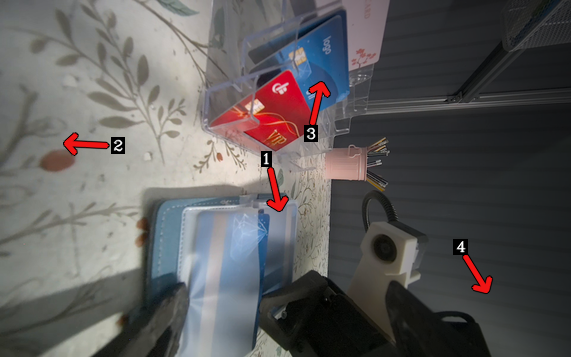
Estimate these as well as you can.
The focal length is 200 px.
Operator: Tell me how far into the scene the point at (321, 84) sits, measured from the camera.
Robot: 146mm
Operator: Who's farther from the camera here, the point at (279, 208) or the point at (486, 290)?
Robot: the point at (486, 290)
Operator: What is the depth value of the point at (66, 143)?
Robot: 61mm
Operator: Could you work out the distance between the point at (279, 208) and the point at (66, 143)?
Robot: 128mm
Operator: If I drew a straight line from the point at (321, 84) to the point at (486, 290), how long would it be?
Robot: 877mm
